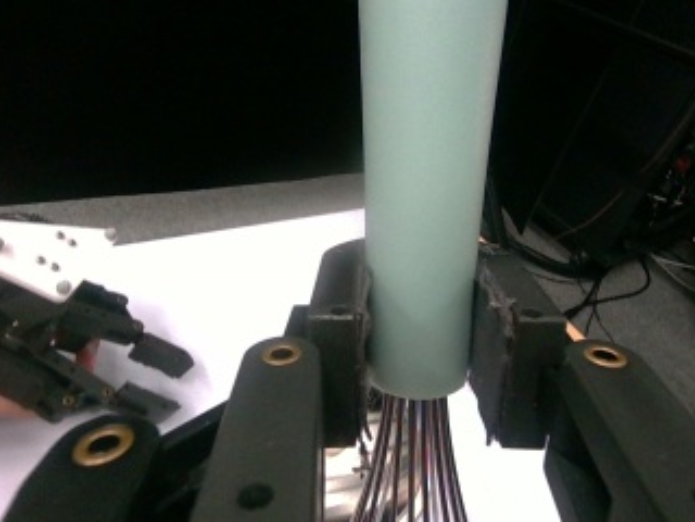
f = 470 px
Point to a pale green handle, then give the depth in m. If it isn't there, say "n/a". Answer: (431, 196), 0.08m
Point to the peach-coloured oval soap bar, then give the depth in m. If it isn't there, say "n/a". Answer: n/a
